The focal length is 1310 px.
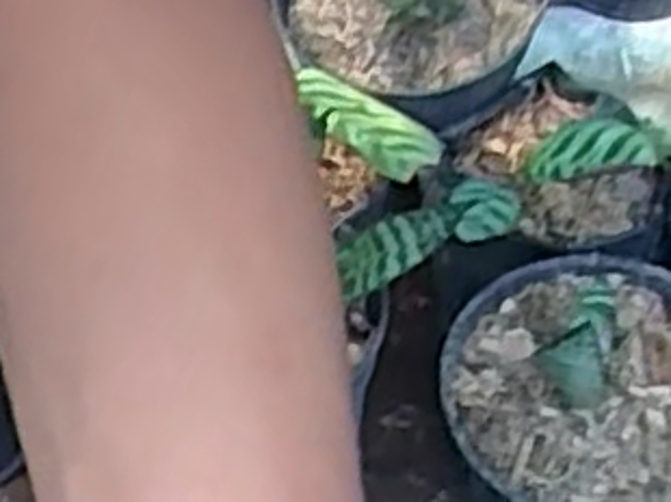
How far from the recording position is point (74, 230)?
244mm

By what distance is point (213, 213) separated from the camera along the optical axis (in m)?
0.244

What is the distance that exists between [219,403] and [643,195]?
0.404 meters

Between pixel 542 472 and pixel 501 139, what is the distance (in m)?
0.206

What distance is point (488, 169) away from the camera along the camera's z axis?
64.0 cm

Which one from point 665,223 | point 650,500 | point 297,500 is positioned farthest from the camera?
point 665,223

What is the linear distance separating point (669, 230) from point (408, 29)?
0.491 feet

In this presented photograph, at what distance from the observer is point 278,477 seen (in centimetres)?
22.6

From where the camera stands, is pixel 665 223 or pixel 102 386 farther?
pixel 665 223

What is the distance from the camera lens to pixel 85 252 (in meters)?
0.242

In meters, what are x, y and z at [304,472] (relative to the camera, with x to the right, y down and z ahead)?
(-0.005, 0.039, 0.228)

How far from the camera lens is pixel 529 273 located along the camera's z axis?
53.9cm

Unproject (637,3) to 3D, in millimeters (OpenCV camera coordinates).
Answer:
(169, -138, 733)

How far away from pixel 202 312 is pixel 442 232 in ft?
0.772

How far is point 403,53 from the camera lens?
60.8 cm

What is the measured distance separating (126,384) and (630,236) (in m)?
0.380

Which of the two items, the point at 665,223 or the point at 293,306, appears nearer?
the point at 293,306

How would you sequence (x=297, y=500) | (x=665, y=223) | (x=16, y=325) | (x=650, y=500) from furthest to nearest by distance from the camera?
(x=665, y=223)
(x=650, y=500)
(x=16, y=325)
(x=297, y=500)

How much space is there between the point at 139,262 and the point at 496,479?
0.877 feet

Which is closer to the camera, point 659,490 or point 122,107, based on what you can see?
point 122,107

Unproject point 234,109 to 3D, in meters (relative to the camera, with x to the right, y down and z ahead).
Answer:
(-0.019, -0.027, 0.252)

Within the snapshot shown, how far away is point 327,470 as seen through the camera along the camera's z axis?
0.757ft

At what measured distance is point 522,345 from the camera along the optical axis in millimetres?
522
